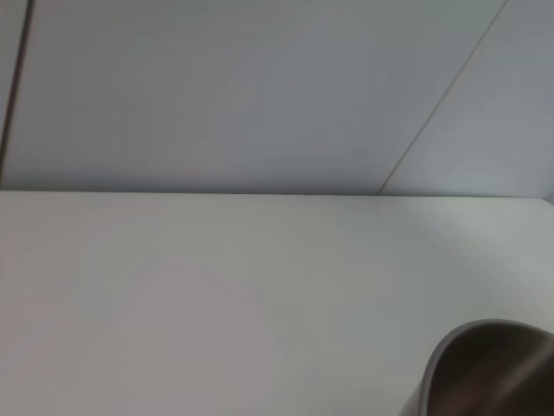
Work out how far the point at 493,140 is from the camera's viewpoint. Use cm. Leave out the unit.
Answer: 63.8
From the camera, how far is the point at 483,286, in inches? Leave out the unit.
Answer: 20.1
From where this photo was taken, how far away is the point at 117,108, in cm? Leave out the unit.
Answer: 35.9
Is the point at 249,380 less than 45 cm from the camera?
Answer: yep
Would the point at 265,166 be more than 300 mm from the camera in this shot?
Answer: yep
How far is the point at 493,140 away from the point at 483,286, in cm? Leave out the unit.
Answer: 21.1
